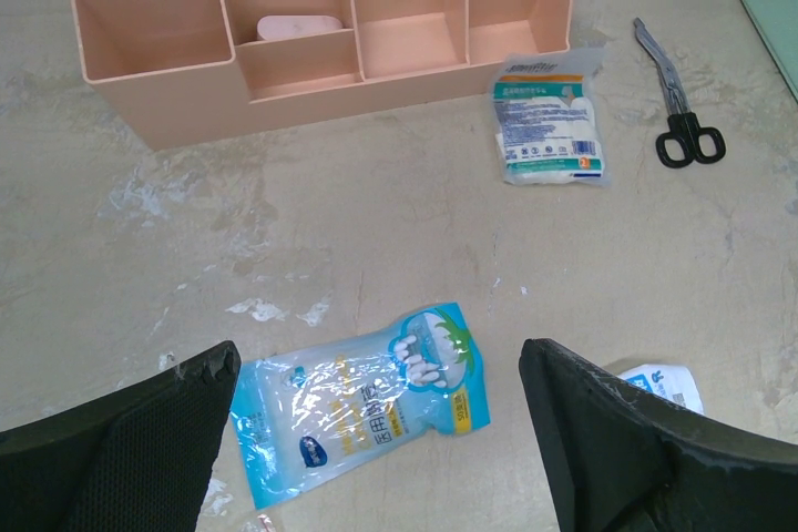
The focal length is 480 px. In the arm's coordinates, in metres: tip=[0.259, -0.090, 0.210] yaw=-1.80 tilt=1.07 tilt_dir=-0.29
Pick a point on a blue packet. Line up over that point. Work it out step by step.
Blue packet: pixel (346, 398)
Where the gripper would land: (370, 370)
Offset right in the image ≈ -0.016 m
Offset up in the image ≈ -0.018 m
Image right, in the arm's axes = (cos(yaw), sin(yaw)) = (cos(-1.80), sin(-1.80)) = (-0.227, -0.974)
Image up, in the arm's axes = (-sin(yaw), cos(yaw)) = (0.974, -0.227)
Move = offset right * image right + offset up * image up = -0.016 * (-0.227, -0.974) + (-0.018) * (0.974, -0.227) = (-0.014, 0.020) m
Target = tip + move = (0.259, -0.090) + (-0.014, 0.020) = (0.245, -0.070) m
Distance to move = sqrt((-0.014)^2 + 0.020^2) = 0.024 m
Lined up before moving (within 0.02 m)? 0.024 >= 0.02, so no
